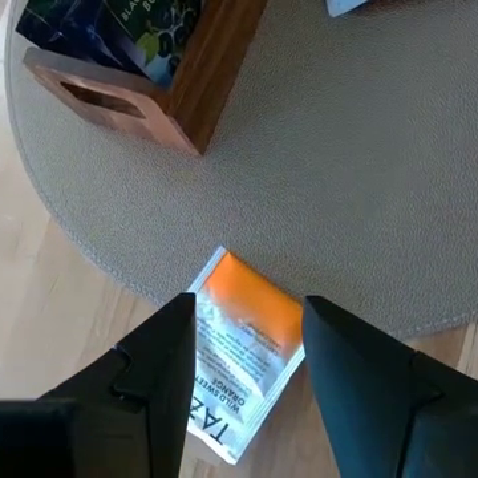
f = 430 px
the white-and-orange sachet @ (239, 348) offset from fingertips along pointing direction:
0.079 metres.
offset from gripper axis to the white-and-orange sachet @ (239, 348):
Left: 0.000 metres; down: 0.062 metres.
